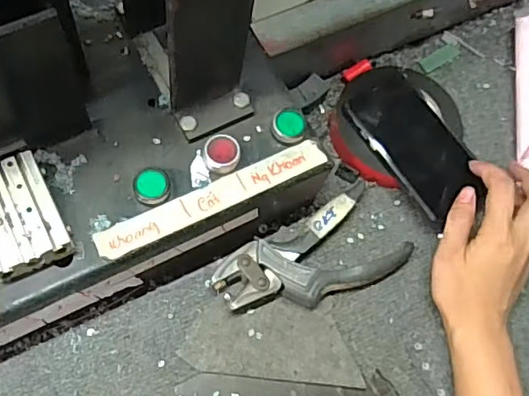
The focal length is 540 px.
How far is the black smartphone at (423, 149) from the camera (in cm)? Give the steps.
Edge pixels: (363, 74), (479, 214)
Physical span parallel to the image plane ≈ 16.5 cm
Span in the image = √((479 - 363)² + (214 - 74)²) = 182 px
Depth = focal length × physical span / span in the image = 540 × 16.5 / 182 = 49.0 cm
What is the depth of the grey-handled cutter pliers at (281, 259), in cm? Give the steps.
Edge pixels: (211, 279), (362, 195)
Physical span parallel to the image plane ≈ 15.1 cm
Span in the image = √((362 - 211)² + (279 - 195)²) = 173 px
Depth = focal length × physical span / span in the image = 540 × 15.1 / 173 = 47.1 cm
